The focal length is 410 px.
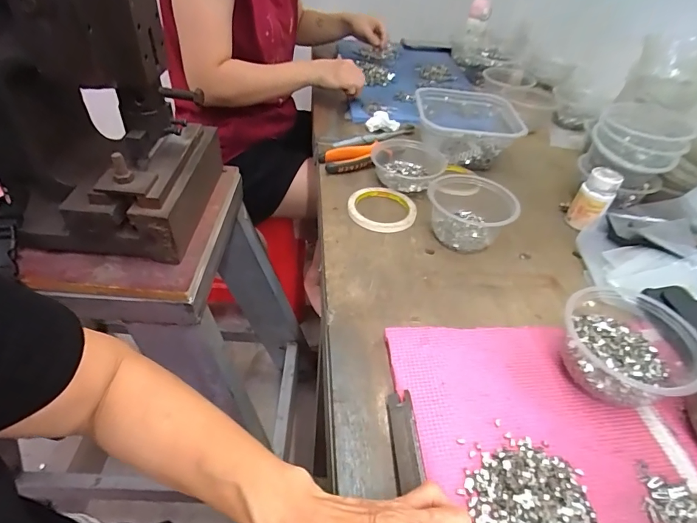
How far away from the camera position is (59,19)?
1.207 feet

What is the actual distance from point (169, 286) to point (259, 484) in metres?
0.30

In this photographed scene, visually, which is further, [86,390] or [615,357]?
[615,357]

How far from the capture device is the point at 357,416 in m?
0.36

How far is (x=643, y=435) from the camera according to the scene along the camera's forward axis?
35.8 centimetres

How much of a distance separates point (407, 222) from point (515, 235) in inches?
5.93

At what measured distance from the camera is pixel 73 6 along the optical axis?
1.204 ft

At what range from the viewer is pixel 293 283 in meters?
1.22

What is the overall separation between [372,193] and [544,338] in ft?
1.00

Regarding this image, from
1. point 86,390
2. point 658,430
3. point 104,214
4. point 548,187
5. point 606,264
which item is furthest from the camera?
point 548,187

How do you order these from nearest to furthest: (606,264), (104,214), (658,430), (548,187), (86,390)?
(86,390), (658,430), (104,214), (606,264), (548,187)

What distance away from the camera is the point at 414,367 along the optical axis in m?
0.39

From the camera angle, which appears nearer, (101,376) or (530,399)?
(101,376)

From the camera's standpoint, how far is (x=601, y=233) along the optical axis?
1.902 ft

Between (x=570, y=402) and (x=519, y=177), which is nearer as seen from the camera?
(x=570, y=402)

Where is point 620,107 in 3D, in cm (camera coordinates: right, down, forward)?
(40.3, -22.9, 60.6)

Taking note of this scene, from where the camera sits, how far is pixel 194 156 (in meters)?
0.58

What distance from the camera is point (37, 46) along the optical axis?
39.2 centimetres

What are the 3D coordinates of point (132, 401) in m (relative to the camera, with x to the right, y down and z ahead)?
(-0.167, 0.108, 0.315)

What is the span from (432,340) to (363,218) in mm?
213

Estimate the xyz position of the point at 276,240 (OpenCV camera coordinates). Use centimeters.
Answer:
(-19.3, -5.6, 109.4)

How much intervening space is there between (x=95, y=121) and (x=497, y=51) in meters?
0.91

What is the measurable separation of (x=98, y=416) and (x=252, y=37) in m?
0.71
